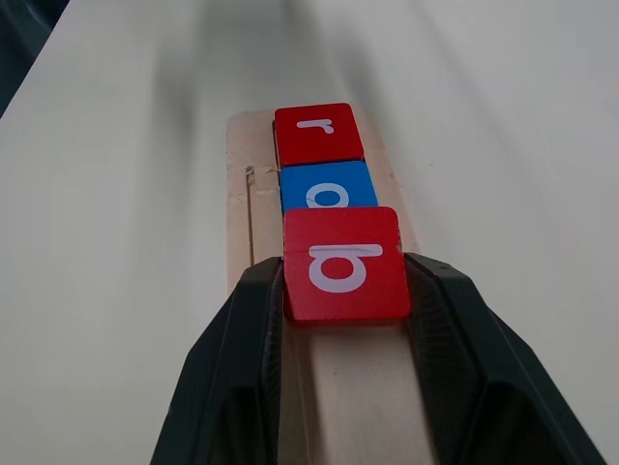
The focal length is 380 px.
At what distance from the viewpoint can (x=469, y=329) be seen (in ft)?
0.216

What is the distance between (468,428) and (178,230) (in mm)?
113

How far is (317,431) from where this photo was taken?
8.3 cm

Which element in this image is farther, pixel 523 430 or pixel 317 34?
pixel 317 34

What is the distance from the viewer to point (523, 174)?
6.00 inches

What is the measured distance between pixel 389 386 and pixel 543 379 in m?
0.033

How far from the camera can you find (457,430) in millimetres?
67

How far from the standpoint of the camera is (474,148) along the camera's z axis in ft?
0.529

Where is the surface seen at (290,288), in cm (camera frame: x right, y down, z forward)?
(-0.3, 1.3, 9.0)

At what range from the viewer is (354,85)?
18.7 cm

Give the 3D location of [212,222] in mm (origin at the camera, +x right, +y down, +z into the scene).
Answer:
(-34, -4, 142)

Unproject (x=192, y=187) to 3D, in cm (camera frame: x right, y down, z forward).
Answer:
(-4.4, -1.8, 15.2)

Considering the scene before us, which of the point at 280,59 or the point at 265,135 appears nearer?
the point at 265,135

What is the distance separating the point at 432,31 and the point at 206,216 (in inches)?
6.55

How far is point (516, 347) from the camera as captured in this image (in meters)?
0.065

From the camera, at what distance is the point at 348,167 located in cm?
11.3

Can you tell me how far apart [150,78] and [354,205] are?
144mm

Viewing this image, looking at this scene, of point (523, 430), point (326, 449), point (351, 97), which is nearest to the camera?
point (523, 430)

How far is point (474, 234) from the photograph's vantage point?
136 mm

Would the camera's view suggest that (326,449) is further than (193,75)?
No

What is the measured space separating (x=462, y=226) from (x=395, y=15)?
149 millimetres

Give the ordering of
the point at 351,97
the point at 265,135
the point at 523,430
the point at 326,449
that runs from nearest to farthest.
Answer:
the point at 523,430
the point at 326,449
the point at 265,135
the point at 351,97
